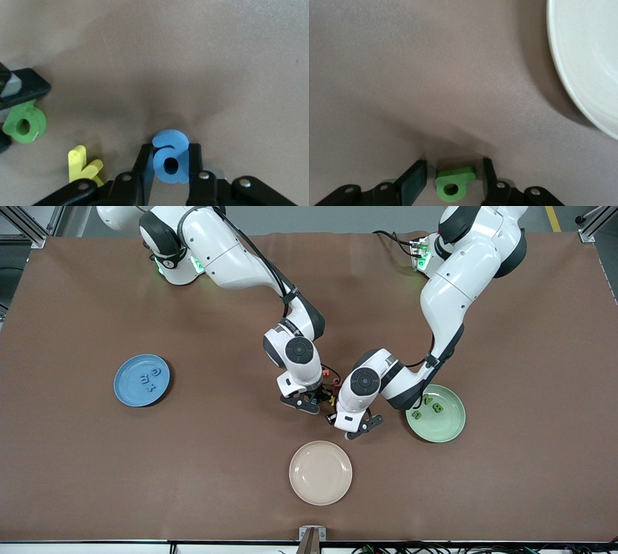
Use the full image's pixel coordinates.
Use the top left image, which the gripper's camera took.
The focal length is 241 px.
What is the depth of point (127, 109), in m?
0.157
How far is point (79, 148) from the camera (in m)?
0.159
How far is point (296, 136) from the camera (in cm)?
14.9
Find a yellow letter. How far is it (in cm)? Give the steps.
Location: (83, 165)
Opposite edges: (68, 166), (102, 165)
Span in the image = √((102 − 68)² + (166 − 165)²) = 34 px
True span ≈ 2.2 cm
Distance = focal length × true span ÷ span in the image = 241 × 2.2 ÷ 34 = 15.6 cm
